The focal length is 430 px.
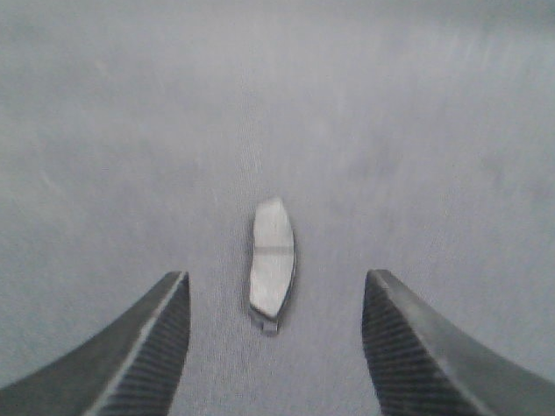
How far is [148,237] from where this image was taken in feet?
1.240

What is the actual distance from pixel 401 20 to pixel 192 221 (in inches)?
14.77

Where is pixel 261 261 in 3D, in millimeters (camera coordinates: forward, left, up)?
(357, 13, -44)

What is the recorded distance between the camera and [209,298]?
348mm

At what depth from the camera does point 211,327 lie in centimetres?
33.5

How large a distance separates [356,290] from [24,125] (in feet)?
1.227

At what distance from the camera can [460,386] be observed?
0.224 feet

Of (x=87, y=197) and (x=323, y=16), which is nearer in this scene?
(x=87, y=197)

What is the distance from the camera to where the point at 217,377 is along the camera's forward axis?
31.6 cm

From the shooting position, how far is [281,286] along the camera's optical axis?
0.345 meters

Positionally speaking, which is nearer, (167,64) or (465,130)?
(465,130)

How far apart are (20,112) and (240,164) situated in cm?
24.8

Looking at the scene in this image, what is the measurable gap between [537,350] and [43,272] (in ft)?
1.275

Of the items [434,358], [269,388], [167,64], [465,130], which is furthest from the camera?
[167,64]

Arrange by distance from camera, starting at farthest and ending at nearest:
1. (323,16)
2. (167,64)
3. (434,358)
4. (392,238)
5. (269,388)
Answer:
(323,16)
(167,64)
(392,238)
(269,388)
(434,358)

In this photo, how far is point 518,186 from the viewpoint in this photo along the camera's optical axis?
0.403m

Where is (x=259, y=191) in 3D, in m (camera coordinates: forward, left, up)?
(0.403, 0.016, 0.016)

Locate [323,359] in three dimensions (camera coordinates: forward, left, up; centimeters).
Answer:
(32.2, -3.4, -11.1)

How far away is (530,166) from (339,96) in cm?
19.9

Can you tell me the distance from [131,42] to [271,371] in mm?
419

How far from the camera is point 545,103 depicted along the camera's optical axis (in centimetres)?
46.1

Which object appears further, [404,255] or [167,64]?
[167,64]

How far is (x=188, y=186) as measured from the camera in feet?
1.335
